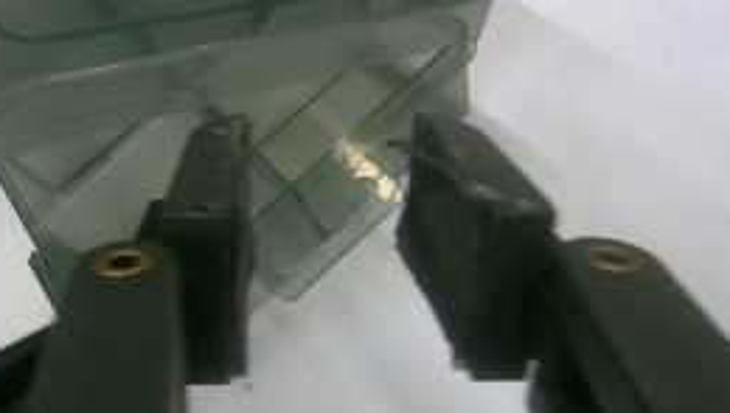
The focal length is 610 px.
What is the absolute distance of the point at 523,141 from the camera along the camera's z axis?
0.196 metres

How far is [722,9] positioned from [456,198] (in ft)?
0.518

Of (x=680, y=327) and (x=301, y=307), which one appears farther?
(x=301, y=307)

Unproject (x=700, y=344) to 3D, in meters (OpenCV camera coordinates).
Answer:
(0.033, 0.014, 0.066)

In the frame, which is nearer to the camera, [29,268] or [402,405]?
[402,405]

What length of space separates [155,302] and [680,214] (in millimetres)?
154

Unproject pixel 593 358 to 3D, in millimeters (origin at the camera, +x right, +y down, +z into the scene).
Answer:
(23, 16, 67)

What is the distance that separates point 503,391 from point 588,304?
0.103m

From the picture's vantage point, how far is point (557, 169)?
189 mm

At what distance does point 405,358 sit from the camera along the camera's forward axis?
17.4 cm

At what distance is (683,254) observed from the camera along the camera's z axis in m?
0.171

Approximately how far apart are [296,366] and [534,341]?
107 millimetres

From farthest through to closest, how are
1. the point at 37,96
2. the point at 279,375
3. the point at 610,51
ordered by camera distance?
the point at 610,51 > the point at 279,375 > the point at 37,96

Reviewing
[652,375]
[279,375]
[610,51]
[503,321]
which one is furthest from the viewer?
[610,51]

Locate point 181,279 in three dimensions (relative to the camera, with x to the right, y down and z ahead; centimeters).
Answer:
(-2.3, 0.9, 7.5)

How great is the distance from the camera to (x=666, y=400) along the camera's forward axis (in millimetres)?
59

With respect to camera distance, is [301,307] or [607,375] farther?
[301,307]

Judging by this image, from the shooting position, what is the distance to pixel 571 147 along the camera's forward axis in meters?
0.191

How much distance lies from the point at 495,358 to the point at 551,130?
4.83 inches

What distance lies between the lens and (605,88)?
197 millimetres

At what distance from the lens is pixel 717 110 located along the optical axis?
0.186 metres

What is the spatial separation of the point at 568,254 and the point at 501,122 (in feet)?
0.419

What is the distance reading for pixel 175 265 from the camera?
0.072 meters
